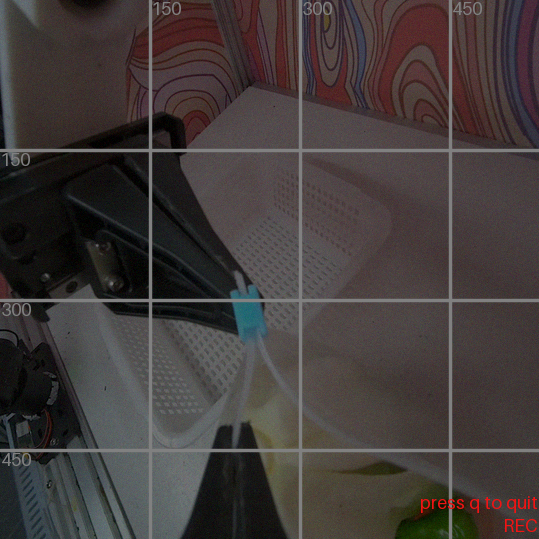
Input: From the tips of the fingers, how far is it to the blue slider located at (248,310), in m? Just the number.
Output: 0.038
